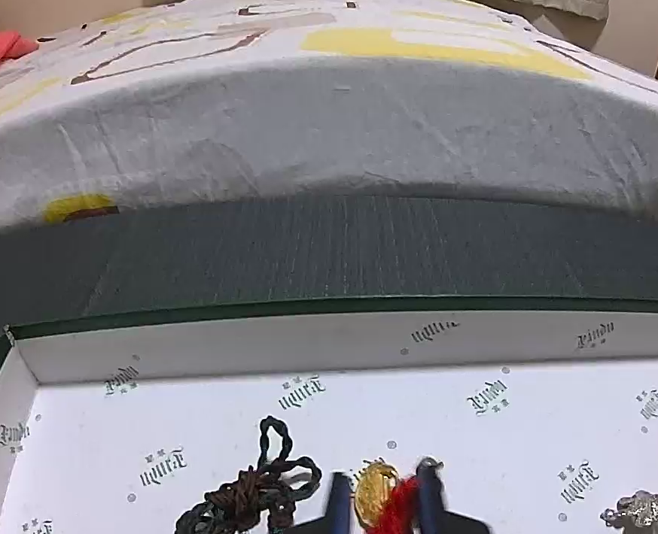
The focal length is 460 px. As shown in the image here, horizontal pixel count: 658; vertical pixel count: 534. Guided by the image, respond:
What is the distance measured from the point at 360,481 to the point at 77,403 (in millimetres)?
122

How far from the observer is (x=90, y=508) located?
0.428ft

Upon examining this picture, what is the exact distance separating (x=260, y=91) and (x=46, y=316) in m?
0.217

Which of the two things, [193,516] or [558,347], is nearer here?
[193,516]

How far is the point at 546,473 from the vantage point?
0.135 meters

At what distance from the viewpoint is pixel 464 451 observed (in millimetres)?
145

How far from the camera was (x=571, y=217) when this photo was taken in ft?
1.037

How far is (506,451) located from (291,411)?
7.9 cm

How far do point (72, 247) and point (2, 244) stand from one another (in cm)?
9.1

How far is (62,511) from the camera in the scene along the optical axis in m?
0.129

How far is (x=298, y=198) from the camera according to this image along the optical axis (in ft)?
1.115

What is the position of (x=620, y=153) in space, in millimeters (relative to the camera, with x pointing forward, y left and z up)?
(333, -242, 112)

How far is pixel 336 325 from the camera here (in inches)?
6.48

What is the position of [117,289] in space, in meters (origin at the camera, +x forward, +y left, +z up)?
(0.257, 0.127, -0.008)

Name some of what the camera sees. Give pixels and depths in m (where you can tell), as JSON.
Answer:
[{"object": "small silver charm", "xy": [640, 508], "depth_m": 0.119}, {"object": "white-lined tray", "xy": [303, 347], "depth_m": 0.169}, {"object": "gold pendant", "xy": [383, 529], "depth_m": 0.120}, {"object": "dark braided cord", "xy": [248, 498]}]

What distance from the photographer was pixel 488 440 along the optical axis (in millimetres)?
148

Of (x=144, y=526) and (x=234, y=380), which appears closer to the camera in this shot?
(x=144, y=526)

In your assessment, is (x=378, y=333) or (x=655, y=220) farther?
(x=655, y=220)
